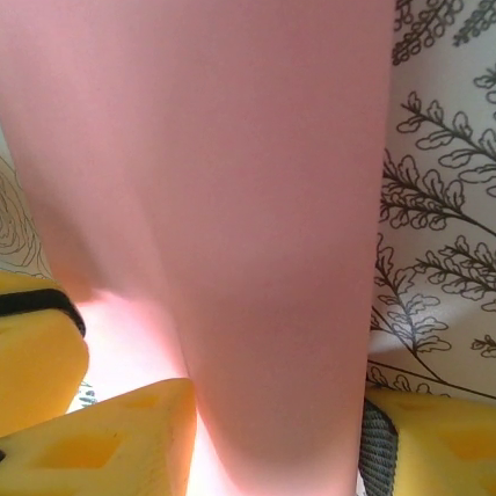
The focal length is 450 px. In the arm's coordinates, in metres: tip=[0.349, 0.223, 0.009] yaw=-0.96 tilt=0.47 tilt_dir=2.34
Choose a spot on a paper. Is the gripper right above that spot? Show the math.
Paper: pixel (194, 119)
Where the gripper would land: (282, 395)
Gap right in the image ≈ -0.012 m
Gap up in the image ≈ 0.057 m
Image right, in the arm's axes = (cos(yaw), sin(yaw)) = (cos(-0.96), sin(-0.96)) = (0.574, -0.819)
Image up, in the arm's axes = (-sin(yaw), cos(yaw)) = (0.819, 0.574)
Move = gap right × image right + gap up × image up = -0.012 × (0.574, -0.819) + 0.057 × (0.819, 0.574) = (0.040, 0.043) m
Goal = tip + move = (0.349, 0.223) + (0.040, 0.043) = (0.389, 0.266) m
Length of the move = √(0.040² + 0.043²) = 0.059 m
Lined up (within 0.02 m)? 0.059 ≥ 0.02, so no
